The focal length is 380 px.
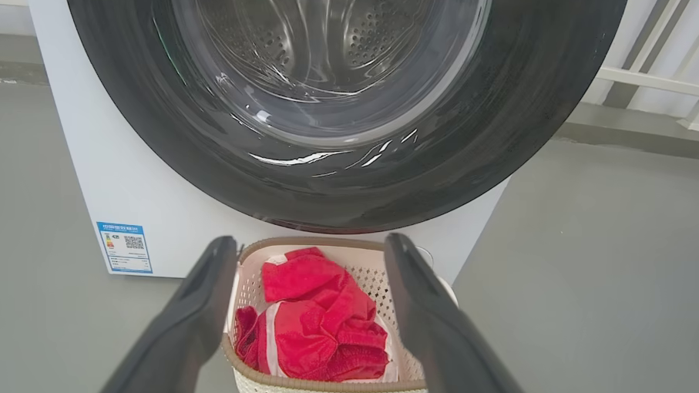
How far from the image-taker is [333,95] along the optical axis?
458mm

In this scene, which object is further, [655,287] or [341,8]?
[655,287]

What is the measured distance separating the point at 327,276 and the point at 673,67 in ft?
5.32

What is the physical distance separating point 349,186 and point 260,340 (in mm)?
219

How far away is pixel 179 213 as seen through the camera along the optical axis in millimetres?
512

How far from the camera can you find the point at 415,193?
43.7 cm

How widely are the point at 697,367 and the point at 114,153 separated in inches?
38.48

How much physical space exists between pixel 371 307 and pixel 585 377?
37.1cm

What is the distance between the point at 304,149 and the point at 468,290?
45.5cm

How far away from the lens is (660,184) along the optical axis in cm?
119.2

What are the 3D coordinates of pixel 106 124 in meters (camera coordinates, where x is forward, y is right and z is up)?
(0.419, -0.292, 0.087)

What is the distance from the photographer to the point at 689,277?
87.0 centimetres

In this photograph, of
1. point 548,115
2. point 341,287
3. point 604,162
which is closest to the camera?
point 548,115

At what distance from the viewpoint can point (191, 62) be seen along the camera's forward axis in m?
0.39

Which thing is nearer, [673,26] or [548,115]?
[548,115]

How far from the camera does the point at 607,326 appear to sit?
71.4 centimetres

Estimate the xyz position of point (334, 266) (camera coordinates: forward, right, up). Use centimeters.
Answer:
(54.0, -2.1, -10.0)

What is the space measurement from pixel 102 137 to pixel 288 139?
23.3 centimetres

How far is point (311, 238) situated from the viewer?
561 millimetres

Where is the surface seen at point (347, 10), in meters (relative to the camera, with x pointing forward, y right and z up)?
(0.410, -0.001, 0.207)

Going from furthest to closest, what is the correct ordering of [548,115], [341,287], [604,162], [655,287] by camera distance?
[604,162]
[655,287]
[341,287]
[548,115]

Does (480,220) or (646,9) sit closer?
(480,220)

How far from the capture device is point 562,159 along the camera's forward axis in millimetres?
1229
